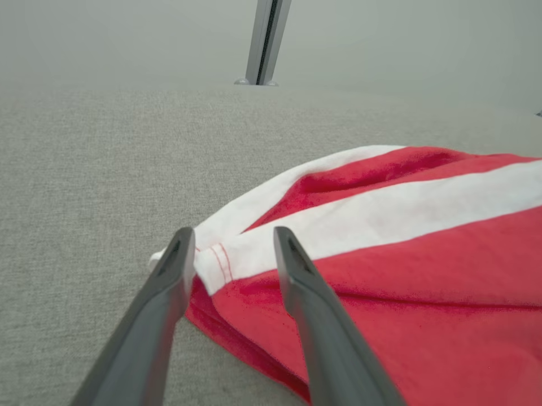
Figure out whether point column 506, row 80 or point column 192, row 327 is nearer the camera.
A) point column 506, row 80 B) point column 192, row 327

B

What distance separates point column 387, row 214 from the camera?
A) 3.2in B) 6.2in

B

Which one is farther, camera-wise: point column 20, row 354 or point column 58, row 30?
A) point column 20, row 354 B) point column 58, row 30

B

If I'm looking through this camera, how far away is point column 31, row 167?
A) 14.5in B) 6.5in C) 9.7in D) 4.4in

B

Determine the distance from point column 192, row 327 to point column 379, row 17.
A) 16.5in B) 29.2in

B

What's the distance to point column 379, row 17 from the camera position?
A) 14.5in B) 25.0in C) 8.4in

B

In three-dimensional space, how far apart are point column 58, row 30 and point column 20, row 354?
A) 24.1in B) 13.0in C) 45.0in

A

